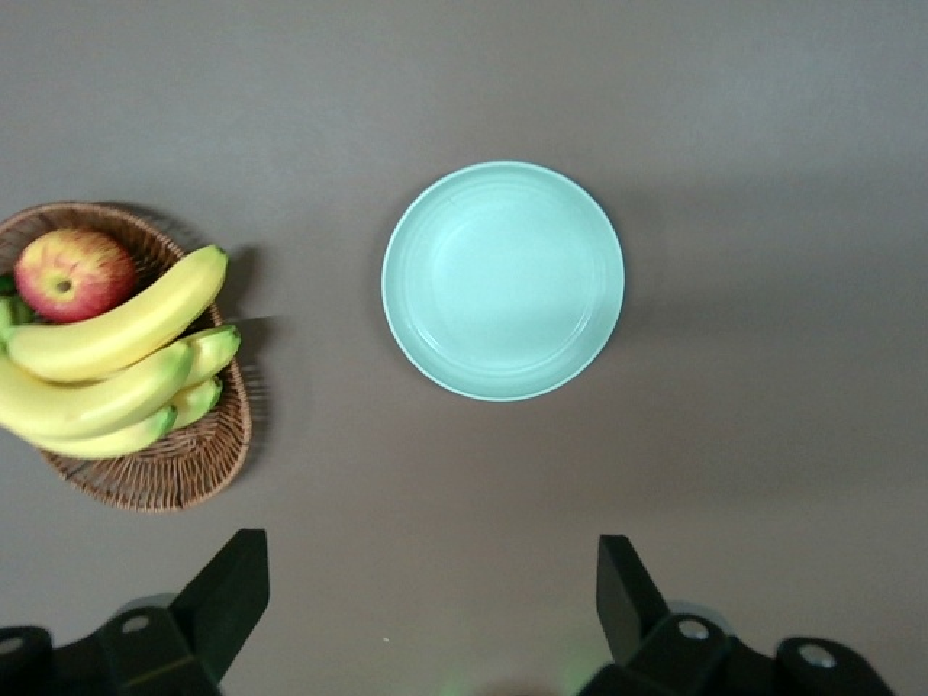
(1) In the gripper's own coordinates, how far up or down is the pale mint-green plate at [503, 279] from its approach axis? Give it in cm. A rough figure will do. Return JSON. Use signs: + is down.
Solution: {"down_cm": -10}
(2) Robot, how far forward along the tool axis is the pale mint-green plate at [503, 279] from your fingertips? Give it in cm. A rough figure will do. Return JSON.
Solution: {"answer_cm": 33}
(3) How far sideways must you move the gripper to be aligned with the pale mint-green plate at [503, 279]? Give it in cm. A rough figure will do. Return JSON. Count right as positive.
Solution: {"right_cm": 4}
